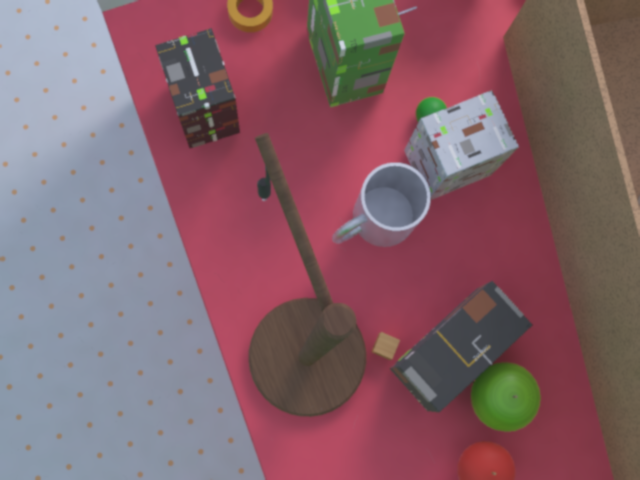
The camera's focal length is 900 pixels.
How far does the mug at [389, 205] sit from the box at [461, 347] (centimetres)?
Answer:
~18.8cm
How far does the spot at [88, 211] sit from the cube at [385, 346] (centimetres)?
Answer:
~88.4cm
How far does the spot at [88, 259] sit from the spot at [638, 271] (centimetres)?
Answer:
~110.9cm
